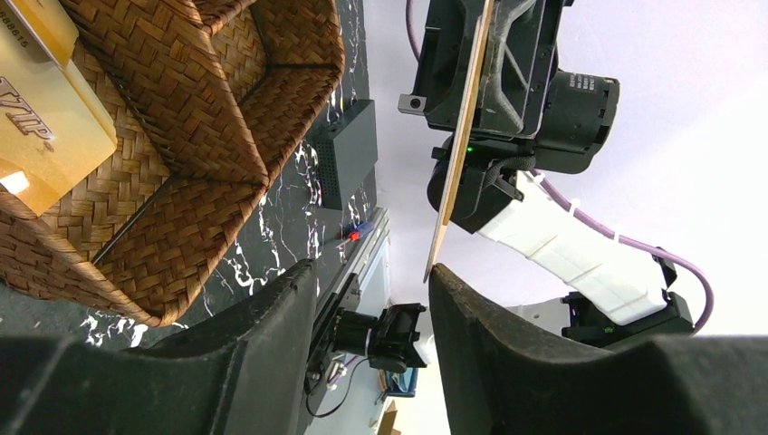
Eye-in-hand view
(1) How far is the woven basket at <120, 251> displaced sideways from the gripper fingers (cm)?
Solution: 14.7 to the left
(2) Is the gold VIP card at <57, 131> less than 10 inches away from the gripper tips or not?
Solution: Yes.
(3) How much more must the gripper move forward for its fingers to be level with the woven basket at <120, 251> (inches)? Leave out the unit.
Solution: 1.9
